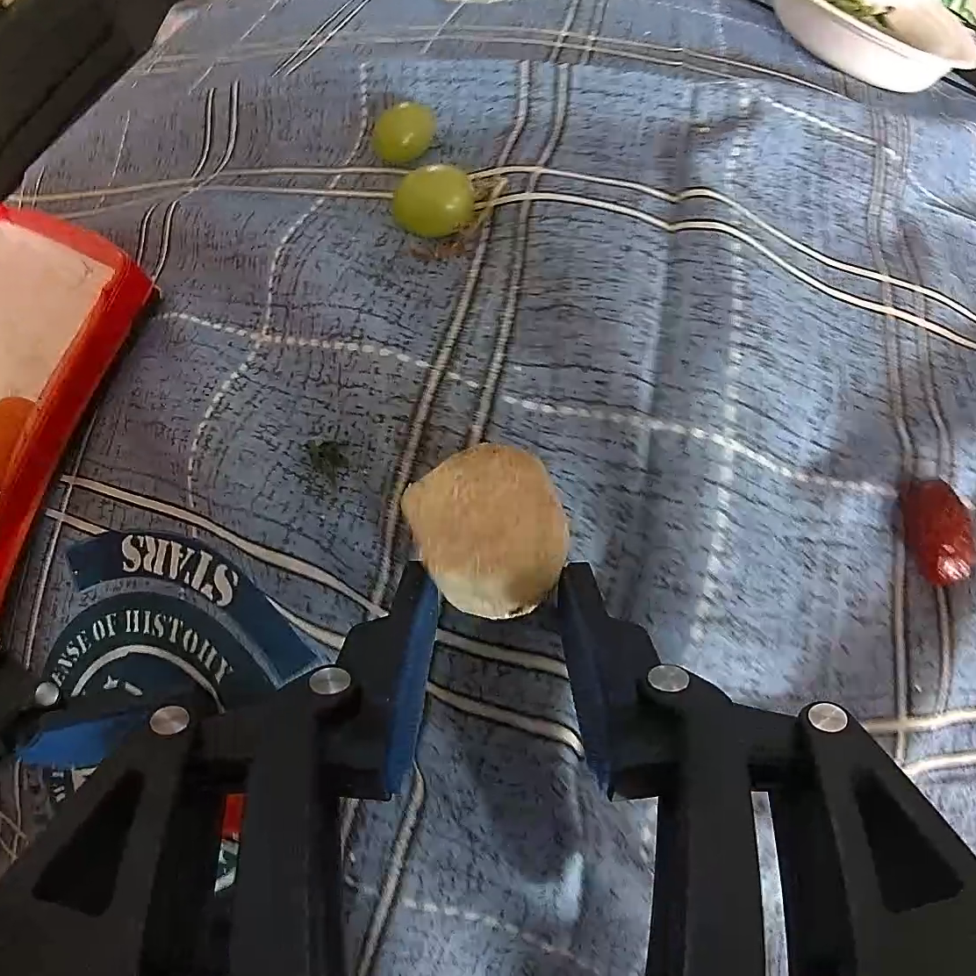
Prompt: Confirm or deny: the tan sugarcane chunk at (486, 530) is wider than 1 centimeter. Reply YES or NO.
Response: YES.

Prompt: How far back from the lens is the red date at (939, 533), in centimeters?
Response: 11.3

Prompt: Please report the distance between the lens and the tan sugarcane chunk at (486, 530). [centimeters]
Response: 10.2

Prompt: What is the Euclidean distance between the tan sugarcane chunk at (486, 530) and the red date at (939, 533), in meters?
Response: 0.130

